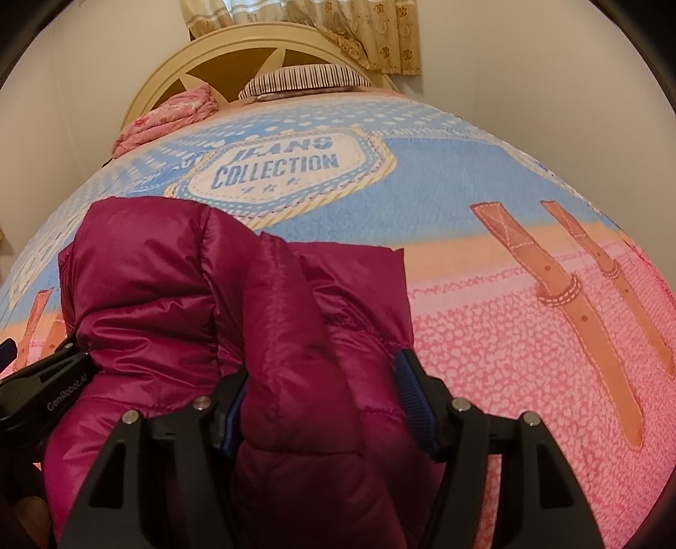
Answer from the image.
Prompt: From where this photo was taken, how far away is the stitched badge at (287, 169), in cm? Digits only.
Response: 30.9

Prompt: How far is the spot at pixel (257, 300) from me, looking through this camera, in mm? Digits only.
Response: 101

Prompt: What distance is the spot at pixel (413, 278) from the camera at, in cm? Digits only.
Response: 16.7

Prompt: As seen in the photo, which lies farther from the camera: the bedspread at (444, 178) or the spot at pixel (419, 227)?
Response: bedspread at (444, 178)

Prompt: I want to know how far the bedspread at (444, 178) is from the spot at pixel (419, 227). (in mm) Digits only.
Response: 120

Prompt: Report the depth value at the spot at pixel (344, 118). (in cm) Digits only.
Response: 50.6

